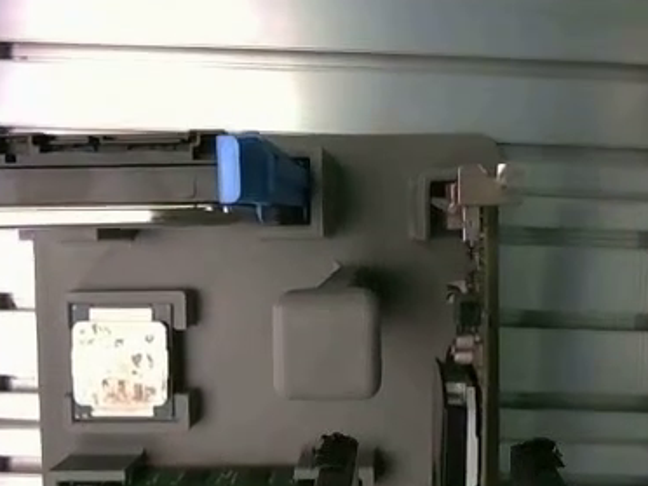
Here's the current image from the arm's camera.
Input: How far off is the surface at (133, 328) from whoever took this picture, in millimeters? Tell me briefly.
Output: In this image, the depth of the surface at (133, 328) is roughly 319mm.
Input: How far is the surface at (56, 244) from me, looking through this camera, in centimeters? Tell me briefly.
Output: The surface at (56, 244) has a depth from the camera of 33.6cm.
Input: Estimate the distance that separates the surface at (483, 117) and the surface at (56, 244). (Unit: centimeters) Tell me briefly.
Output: Taking depth into account, the surface at (483, 117) and the surface at (56, 244) are 21.0cm apart.
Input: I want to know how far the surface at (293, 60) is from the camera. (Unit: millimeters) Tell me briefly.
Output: The surface at (293, 60) has a depth from the camera of 329mm.
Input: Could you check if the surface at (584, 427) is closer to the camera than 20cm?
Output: No.
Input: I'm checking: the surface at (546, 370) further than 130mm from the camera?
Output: Yes.
